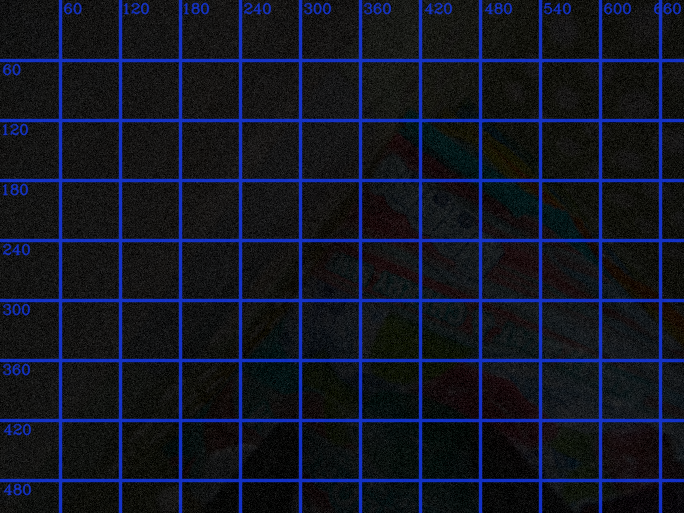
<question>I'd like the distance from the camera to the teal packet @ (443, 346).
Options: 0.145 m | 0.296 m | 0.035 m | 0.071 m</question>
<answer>0.071 m</answer>
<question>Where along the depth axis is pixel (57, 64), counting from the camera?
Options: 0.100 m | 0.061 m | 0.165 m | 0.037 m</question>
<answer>0.165 m</answer>
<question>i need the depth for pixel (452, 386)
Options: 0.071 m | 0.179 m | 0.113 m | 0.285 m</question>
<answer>0.071 m</answer>
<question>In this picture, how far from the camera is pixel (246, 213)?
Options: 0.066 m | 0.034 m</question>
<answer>0.066 m</answer>
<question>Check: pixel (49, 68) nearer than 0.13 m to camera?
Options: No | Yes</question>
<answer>No</answer>
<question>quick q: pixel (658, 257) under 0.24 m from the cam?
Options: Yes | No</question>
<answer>Yes</answer>
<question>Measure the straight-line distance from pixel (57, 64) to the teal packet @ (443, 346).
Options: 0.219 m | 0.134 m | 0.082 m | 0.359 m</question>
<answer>0.219 m</answer>
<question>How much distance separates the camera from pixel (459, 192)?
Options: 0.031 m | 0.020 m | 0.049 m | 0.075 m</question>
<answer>0.075 m</answer>
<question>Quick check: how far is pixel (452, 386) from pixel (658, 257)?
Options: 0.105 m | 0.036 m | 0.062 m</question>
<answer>0.105 m</answer>
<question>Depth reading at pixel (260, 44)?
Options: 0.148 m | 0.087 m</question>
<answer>0.148 m</answer>
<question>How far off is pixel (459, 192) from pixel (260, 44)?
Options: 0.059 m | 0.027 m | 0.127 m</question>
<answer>0.127 m</answer>
